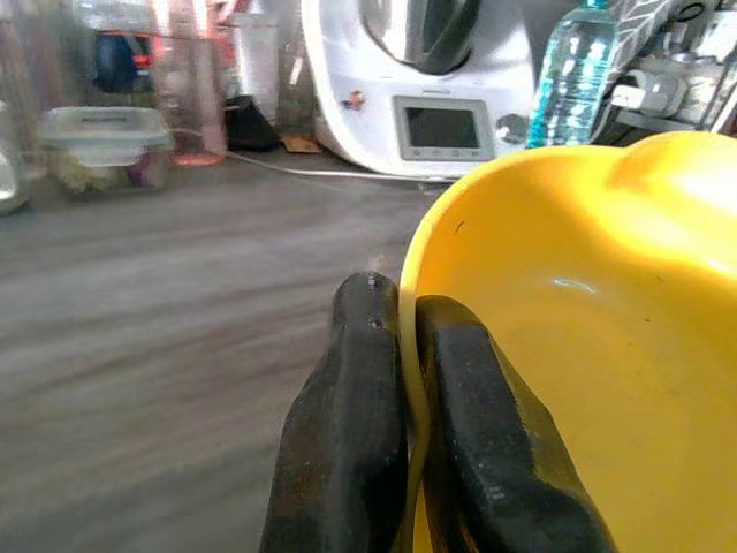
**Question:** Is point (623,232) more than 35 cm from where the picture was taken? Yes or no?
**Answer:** No

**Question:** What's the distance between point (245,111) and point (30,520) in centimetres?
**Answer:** 54.9 cm

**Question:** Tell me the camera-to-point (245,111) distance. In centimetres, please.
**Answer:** 62.1 cm

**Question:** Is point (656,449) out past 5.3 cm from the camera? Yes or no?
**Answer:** Yes

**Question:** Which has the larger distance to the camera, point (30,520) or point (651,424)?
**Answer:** Point (30,520)

